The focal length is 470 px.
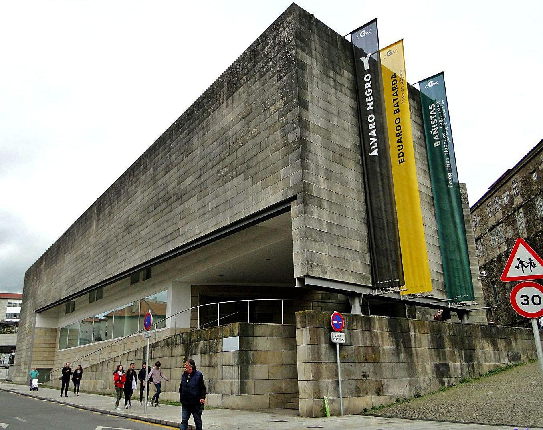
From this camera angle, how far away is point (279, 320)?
17312 mm

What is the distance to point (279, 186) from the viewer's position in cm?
1599

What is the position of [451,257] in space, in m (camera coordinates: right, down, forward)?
(8.19, 1.92, 21.53)

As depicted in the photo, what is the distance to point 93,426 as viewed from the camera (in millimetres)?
11734

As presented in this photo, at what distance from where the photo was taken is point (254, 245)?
1950cm

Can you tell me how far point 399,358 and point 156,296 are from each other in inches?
573

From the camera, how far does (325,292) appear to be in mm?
23375

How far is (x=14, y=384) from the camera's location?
1615 inches

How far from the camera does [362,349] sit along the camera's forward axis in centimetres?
1436

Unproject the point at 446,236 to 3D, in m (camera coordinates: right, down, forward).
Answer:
(8.09, 0.98, 21.86)

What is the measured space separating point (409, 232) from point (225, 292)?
10.8 m

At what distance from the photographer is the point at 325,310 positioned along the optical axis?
2342cm

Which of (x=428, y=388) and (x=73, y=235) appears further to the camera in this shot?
(x=73, y=235)

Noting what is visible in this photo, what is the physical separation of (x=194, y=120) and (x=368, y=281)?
36.2 ft

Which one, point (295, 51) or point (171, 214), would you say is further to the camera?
point (171, 214)

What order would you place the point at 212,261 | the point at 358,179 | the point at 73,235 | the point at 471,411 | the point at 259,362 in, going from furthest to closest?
the point at 73,235, the point at 212,261, the point at 358,179, the point at 259,362, the point at 471,411

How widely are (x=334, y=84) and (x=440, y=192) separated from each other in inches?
320

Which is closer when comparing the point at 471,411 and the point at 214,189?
the point at 471,411

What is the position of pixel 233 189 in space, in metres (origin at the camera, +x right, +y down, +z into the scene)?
(-1.49, -0.98, 18.30)

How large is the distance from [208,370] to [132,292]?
581 inches

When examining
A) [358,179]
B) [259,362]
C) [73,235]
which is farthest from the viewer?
[73,235]

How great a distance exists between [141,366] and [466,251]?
16.0m

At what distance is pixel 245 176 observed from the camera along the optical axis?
17750 millimetres
